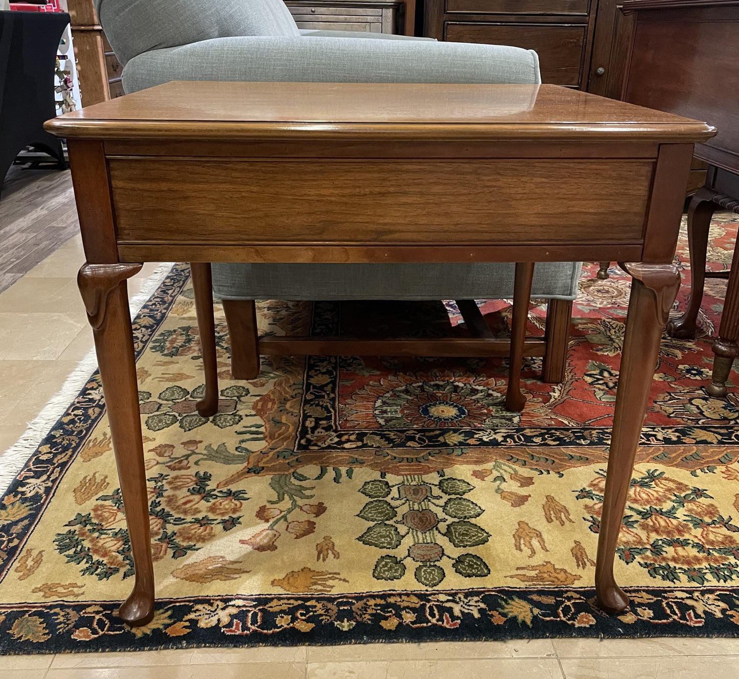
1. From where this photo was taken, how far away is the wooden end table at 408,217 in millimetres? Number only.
1066
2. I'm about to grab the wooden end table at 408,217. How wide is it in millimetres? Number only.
619
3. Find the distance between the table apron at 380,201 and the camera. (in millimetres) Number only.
1057
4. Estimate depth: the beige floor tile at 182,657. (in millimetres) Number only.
1174
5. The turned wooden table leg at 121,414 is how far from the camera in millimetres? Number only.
1151
